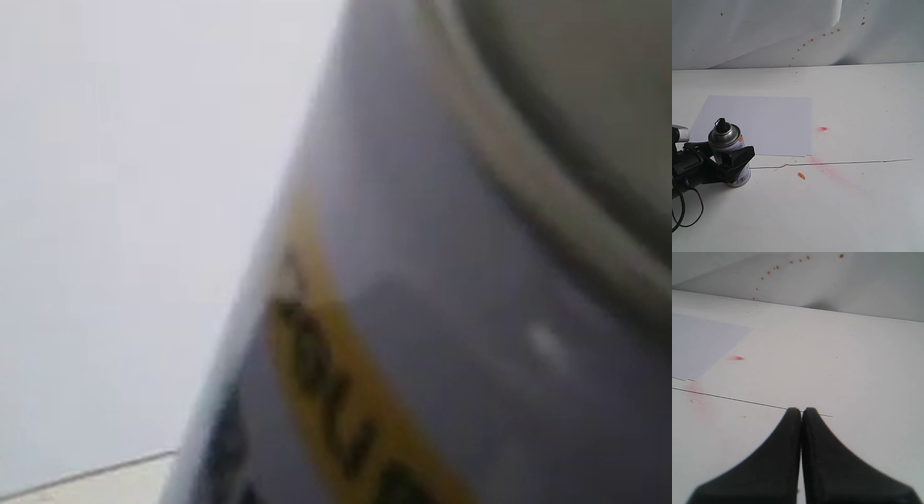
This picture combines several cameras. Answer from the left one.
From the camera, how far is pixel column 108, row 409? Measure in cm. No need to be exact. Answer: 19 centimetres
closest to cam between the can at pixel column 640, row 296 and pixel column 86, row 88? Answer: the can at pixel column 640, row 296
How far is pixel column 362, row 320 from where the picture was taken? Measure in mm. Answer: 64 millimetres
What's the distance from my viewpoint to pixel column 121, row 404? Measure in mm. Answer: 195 millimetres
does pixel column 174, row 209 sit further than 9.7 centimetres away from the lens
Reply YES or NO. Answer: YES
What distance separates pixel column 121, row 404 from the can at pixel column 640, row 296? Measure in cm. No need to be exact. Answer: 15 centimetres
